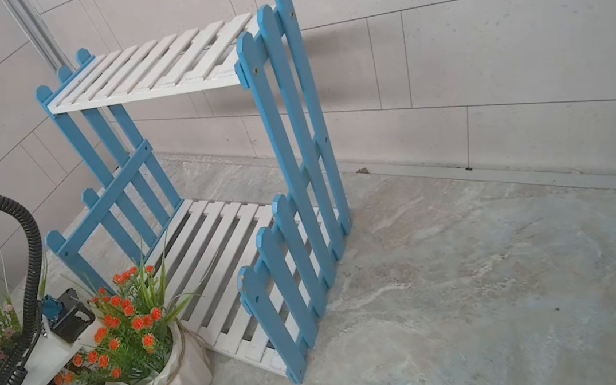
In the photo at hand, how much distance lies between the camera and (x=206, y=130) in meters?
0.716

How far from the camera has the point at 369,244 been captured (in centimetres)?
51.0

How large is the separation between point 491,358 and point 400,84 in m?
0.300

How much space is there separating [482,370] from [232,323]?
0.253 meters

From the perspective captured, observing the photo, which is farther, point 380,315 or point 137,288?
point 380,315

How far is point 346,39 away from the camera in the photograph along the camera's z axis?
1.672ft

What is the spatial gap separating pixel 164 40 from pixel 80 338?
0.975 feet

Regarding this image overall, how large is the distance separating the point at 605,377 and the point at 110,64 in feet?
1.775

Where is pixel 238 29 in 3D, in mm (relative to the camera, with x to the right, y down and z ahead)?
(-66, -139, 347)

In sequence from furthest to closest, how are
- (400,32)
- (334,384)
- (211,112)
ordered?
1. (211,112)
2. (400,32)
3. (334,384)

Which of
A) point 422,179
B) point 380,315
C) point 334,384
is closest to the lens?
point 334,384

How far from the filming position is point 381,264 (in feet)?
1.602

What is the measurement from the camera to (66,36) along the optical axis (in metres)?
0.694

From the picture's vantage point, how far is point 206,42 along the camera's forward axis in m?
0.358

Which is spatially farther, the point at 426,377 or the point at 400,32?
the point at 400,32

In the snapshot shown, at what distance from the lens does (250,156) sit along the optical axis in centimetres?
72.1

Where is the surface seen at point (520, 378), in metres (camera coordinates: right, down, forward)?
(0.171, 0.146, 0.382)

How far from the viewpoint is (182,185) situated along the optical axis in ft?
2.307

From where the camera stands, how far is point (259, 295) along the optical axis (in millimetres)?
328

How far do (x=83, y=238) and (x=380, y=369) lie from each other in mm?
379

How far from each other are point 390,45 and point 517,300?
28.6 centimetres

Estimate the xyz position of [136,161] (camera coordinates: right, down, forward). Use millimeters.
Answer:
(-254, -43, 527)

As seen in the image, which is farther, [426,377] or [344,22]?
[344,22]
